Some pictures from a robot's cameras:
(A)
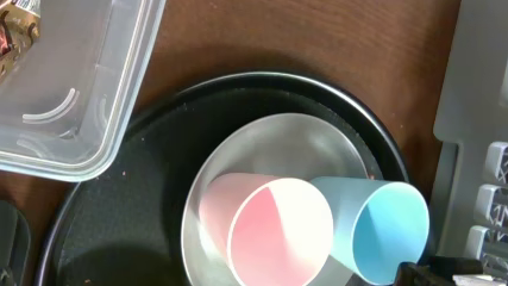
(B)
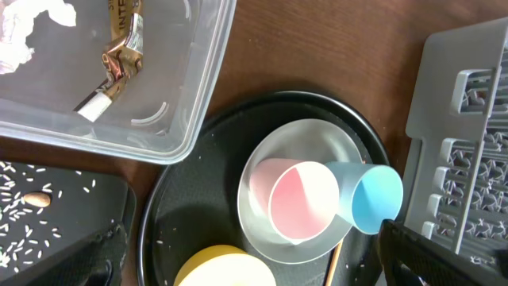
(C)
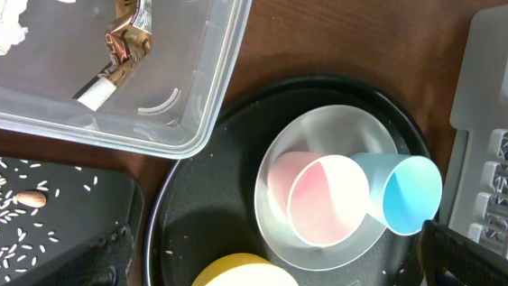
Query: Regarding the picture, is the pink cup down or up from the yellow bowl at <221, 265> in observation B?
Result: up
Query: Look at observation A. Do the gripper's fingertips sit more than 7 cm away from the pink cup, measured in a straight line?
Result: yep
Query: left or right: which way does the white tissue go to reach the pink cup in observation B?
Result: right
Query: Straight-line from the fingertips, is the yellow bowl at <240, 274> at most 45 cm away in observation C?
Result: yep
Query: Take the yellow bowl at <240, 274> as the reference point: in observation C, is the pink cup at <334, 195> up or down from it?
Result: up
